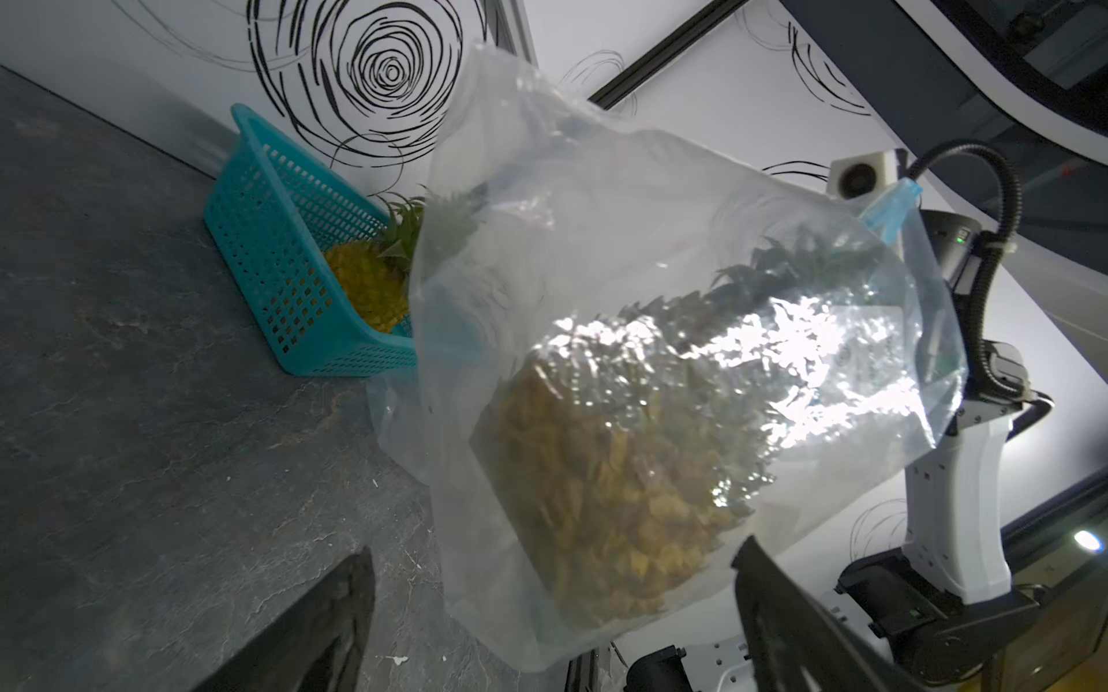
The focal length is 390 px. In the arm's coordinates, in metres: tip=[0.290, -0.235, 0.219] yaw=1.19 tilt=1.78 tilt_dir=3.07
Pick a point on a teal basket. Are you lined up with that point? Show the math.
Teal basket: at (281, 258)
Where the gripper would land if it went straight down: below the image
Offset right in the image ≈ -0.225 m
Offset up in the image ≈ 0.271 m
Image right, in the arm's axes = (cos(yaw), sin(yaw)) = (cos(1.19), sin(1.19)) = (0.372, 0.928)
Image up, in the arm's axes = (-sin(yaw), cos(yaw)) = (-0.928, 0.372)
Move = offset right * image right + offset up * image up = -0.225 * (0.372, 0.928) + 0.271 * (-0.928, 0.372) = (-0.335, -0.108) m
New position = tip + move = (0.290, -0.235) + (-0.335, -0.108) = (-0.045, -0.343) m
Length of the move = sqrt((-0.335)^2 + (-0.108)^2) = 0.352 m
Lined up (within 0.02 m)? 0.352 >= 0.02, so no
